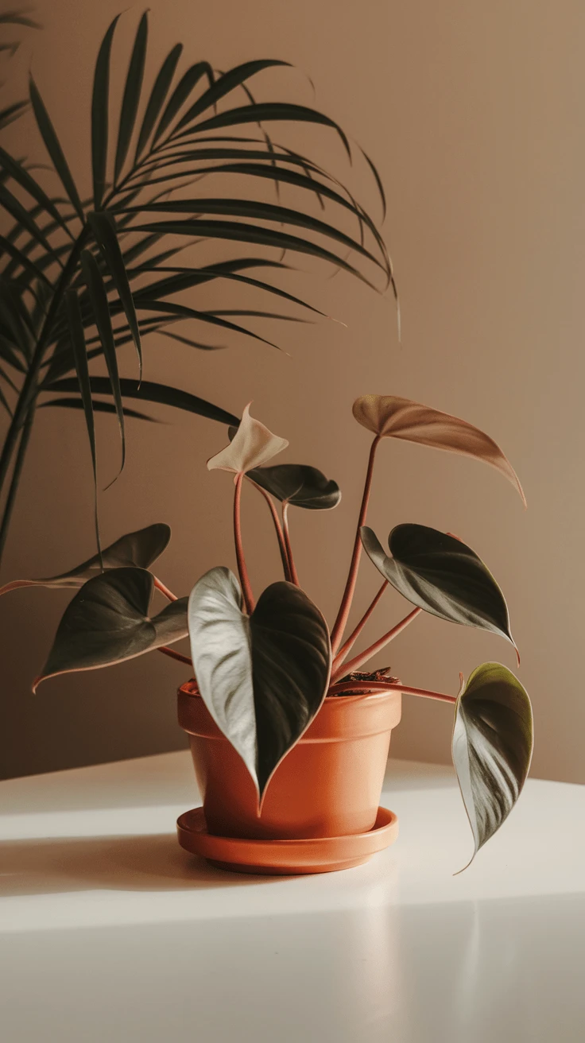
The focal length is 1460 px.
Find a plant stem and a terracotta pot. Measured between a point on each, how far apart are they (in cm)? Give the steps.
Plant stem: at (354, 558), depth ≈ 102.2 cm
Terracotta pot: at (301, 777), depth ≈ 96.3 cm
Difference across the image ≈ 14.7 cm
Depth difference = 102.2 - 96.3 = 5.9 cm
Straight-line distance = sqrt(difference across the image^2 + depth difference^2) = sqrt(14.7^2 + 5.9^2) = 15.8 cm
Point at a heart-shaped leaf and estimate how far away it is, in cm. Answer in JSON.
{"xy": [257, 665], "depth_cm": 85.5}
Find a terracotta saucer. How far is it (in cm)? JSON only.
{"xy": [284, 849], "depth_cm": 96.6}
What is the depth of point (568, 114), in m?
1.344
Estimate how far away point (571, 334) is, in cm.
135.3
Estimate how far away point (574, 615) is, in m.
1.362
